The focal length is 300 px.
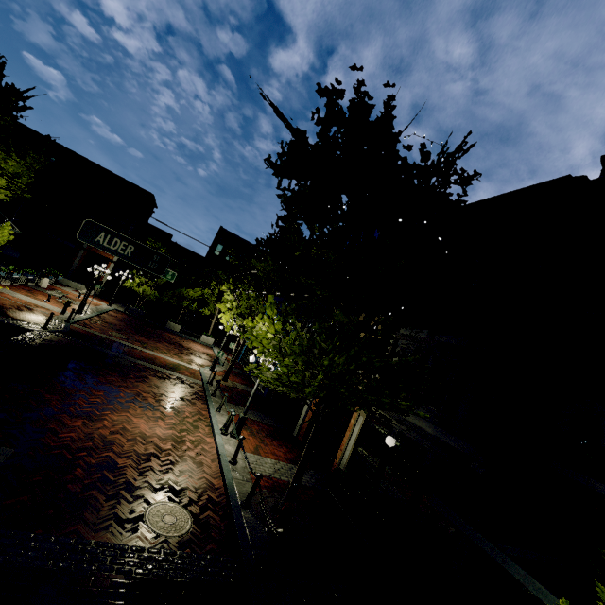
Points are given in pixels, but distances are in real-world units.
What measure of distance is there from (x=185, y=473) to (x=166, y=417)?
11.1ft

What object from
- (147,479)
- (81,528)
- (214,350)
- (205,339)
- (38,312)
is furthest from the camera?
(205,339)

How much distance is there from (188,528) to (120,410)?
17.4 ft

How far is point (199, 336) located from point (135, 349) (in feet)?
43.9

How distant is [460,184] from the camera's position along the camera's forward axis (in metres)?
8.12

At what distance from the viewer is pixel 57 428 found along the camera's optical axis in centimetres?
768

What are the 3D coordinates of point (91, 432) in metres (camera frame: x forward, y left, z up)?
(8.15, 5.69, -3.50)

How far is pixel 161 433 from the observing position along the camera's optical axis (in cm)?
972

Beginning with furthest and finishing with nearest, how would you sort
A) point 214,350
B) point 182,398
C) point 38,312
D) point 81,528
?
point 214,350 > point 38,312 > point 182,398 > point 81,528

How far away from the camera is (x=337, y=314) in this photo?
5.86 metres

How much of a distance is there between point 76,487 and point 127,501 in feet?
3.37

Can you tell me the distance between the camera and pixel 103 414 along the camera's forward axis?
9.32m

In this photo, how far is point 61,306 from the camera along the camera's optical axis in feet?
65.9

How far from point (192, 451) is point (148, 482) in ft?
7.58

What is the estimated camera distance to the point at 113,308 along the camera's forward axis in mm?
27984

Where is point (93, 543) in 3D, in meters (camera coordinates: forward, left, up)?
(5.11, 3.54, -4.07)

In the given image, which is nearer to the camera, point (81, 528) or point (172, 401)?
point (81, 528)

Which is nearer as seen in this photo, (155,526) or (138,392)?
(155,526)

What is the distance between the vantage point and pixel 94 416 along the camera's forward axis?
8.98 m

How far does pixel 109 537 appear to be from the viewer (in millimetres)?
5355

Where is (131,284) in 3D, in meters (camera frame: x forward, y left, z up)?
(29.89, 16.86, 1.82)

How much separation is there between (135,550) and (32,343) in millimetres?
10958

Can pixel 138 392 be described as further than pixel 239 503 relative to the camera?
Yes
